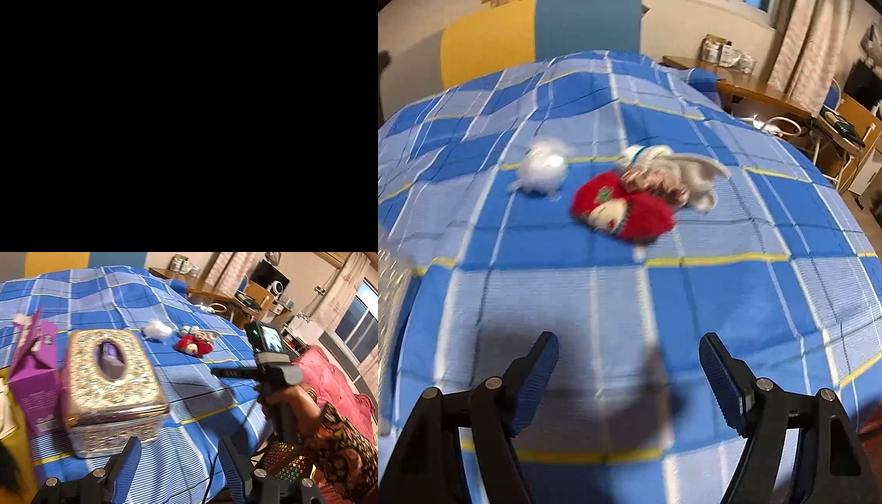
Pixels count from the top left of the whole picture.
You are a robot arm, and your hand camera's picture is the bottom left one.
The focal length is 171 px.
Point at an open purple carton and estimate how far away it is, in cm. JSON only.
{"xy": [35, 378], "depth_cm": 12.6}
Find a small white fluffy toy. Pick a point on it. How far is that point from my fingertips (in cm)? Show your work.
Where the fingertips would meet: at (178, 438), depth ≈ 13.1 cm
Small white fluffy toy: at (157, 330), depth ≈ 42.3 cm
Ahead = object depth − fingertip depth = 42.3 − 13.1 = 29.2 cm
Right of the fingertips ≈ -5.7 cm
Down from the fingertips ≈ -20.2 cm
Distance = √(ahead² + right² + down²) = √(29.2² + (-5.7)² + (-20.2)²) = 36.0 cm
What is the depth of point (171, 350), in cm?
45.0
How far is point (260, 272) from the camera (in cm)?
173.5
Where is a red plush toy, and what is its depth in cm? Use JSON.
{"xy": [194, 345], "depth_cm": 45.3}
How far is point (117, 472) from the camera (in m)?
0.077
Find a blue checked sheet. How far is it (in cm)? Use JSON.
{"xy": [117, 292], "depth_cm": 54.9}
